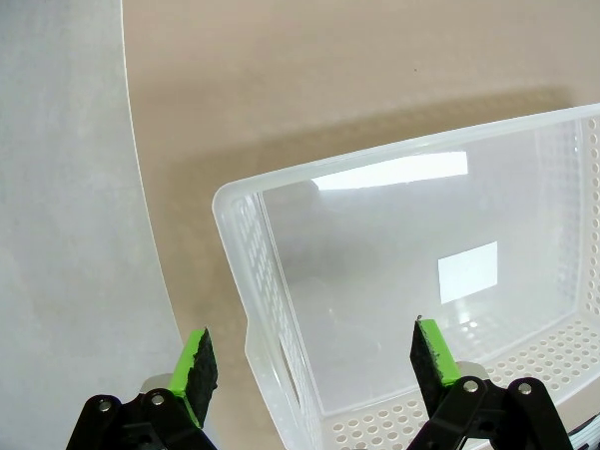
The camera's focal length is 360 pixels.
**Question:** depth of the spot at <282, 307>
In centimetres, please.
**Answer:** 21.6 cm

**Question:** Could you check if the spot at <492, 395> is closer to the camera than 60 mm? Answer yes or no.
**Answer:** no

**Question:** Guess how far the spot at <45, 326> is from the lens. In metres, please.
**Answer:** 1.075 m

